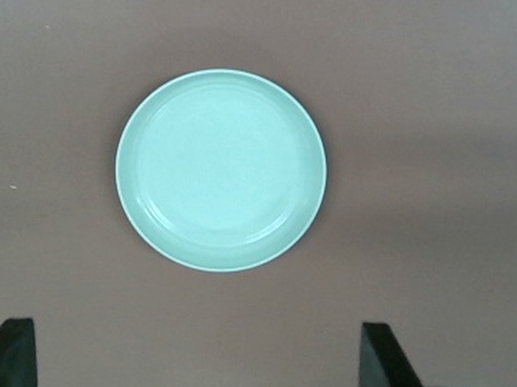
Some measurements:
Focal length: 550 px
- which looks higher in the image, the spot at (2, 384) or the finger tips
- the finger tips
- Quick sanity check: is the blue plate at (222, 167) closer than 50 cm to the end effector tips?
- yes
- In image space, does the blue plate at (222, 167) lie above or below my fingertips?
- above
